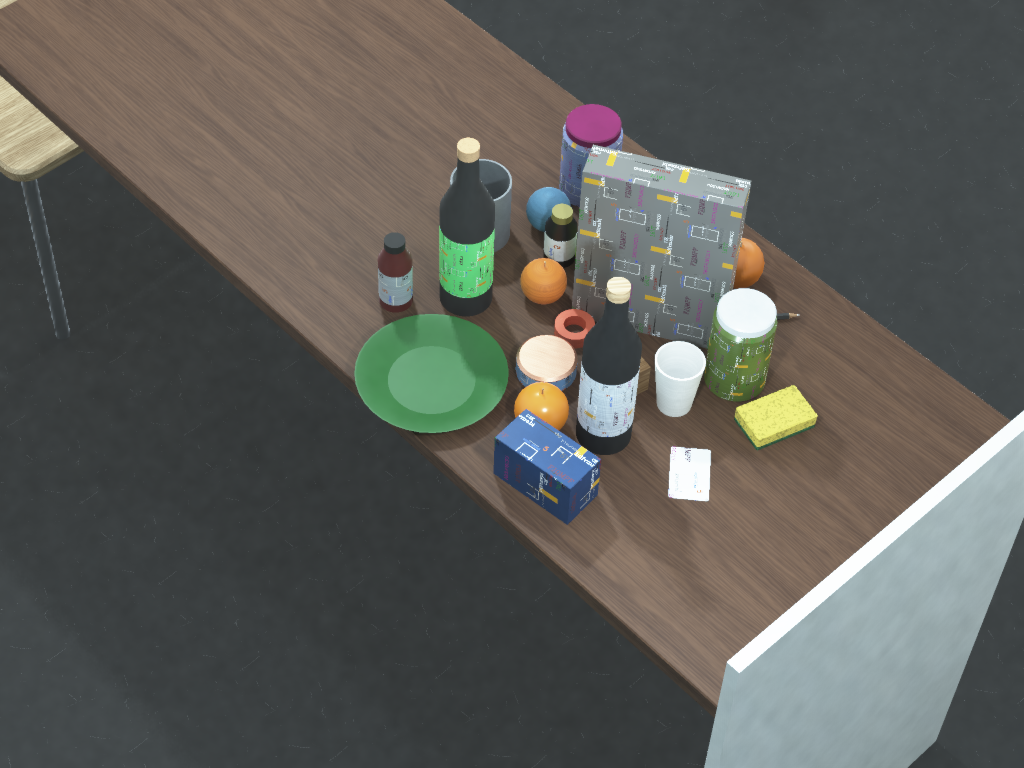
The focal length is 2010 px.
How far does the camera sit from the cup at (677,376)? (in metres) 2.77 metres
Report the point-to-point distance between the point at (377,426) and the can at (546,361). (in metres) 1.06 metres
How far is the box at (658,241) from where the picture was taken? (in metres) 2.70 metres
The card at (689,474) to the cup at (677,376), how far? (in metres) 0.15 metres
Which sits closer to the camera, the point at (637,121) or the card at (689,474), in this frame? The card at (689,474)
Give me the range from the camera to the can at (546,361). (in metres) 2.77 metres
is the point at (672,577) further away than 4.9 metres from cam No
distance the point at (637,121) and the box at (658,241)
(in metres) 1.67 metres
